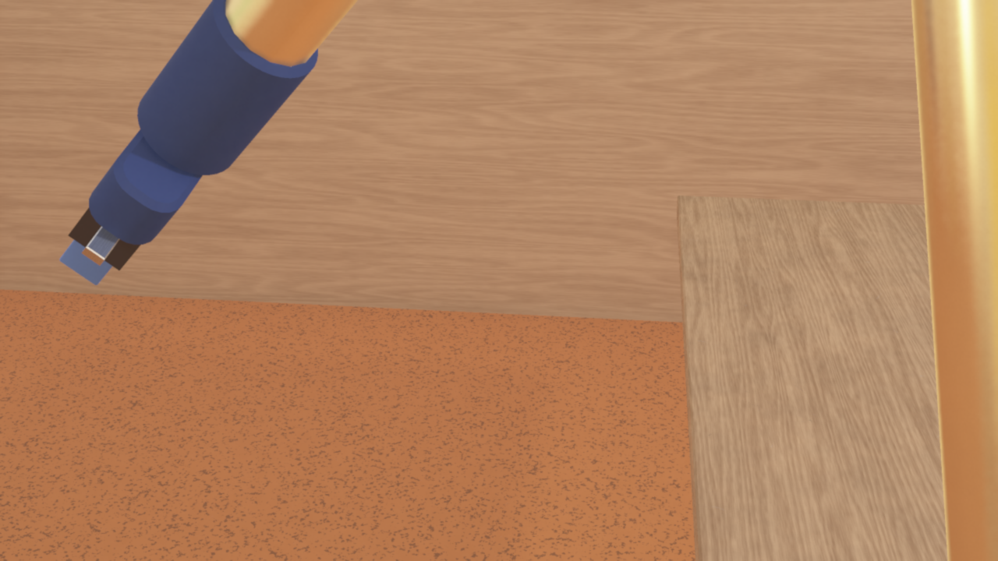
> which is nearer, point [822, 87] or point [946, 298]
Point [946, 298]
> which is nearer, point [972, 356] or point [700, 338]
Point [972, 356]
> which is nearer, point [911, 136] or point [254, 515]
Point [254, 515]
